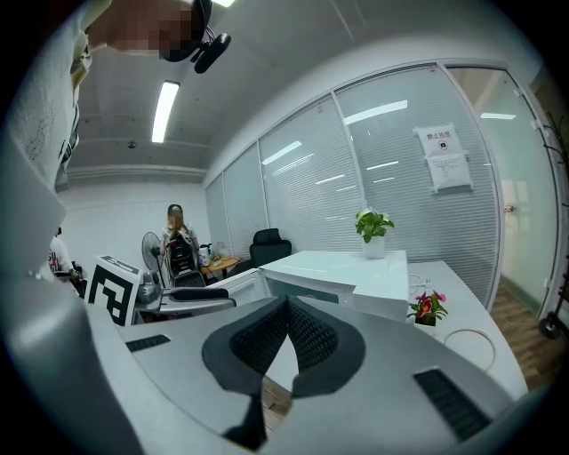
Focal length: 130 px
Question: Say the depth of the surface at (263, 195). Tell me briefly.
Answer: Roughly 1.94 m.

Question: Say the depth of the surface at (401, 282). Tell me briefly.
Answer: Roughly 0.22 m.

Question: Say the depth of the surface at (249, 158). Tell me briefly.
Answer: Roughly 2.09 m.

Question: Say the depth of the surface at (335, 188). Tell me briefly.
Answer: Roughly 1.28 m.

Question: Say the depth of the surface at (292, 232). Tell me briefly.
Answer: Roughly 1.67 m.

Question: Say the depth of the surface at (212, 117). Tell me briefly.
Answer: Roughly 2.44 m.

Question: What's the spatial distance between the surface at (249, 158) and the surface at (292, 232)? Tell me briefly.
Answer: Around 1.46 m.

